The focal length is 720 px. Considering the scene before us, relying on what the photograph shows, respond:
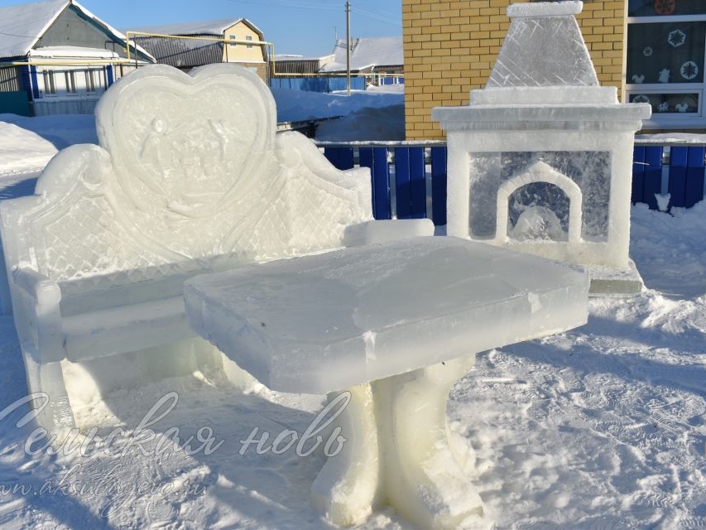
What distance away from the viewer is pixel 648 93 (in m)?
9.28

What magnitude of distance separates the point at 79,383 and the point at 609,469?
8.26 feet

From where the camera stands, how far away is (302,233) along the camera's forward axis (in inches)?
179

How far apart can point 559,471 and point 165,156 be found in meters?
2.57

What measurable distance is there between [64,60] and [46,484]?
2596 centimetres

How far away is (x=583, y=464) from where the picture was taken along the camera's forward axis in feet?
9.64

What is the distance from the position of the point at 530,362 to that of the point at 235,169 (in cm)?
203

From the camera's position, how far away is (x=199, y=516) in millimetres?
2664

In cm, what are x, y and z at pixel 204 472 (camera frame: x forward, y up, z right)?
(298, -86, -61)

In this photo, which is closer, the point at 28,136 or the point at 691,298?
the point at 691,298

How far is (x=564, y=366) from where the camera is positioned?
3993 mm

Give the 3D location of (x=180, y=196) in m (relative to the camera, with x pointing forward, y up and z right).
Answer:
(4.06, 0.38, -0.97)

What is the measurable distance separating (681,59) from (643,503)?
8.09 metres

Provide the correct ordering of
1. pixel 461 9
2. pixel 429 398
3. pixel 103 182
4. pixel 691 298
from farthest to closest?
pixel 461 9 > pixel 691 298 > pixel 103 182 > pixel 429 398

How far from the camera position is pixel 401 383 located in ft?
8.55

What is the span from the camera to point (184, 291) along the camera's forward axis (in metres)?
2.74

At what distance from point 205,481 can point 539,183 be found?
140 inches

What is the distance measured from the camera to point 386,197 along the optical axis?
24.7 ft

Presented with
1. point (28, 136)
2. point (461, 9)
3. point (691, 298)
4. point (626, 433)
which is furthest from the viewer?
point (28, 136)

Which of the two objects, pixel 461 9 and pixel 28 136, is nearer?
pixel 461 9

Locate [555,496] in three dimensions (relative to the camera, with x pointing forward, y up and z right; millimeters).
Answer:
(2706, -871, 763)

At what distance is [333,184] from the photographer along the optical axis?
15.1 feet

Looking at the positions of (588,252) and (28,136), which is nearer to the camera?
(588,252)
